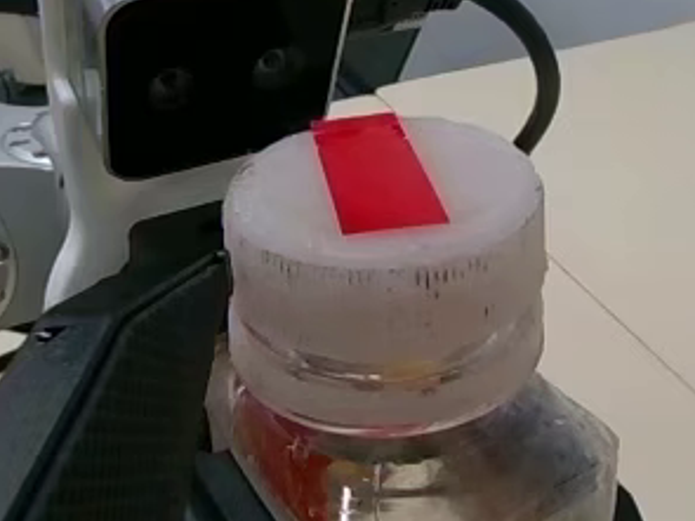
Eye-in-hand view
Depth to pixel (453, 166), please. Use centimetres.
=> 11.6 cm
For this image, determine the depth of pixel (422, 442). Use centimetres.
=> 11.6 cm
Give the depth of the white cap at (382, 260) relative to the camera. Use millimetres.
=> 100 mm
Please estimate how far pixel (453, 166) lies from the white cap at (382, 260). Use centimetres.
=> 2.2 cm
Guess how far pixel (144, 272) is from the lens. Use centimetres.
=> 9.2 cm
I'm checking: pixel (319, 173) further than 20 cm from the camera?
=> no
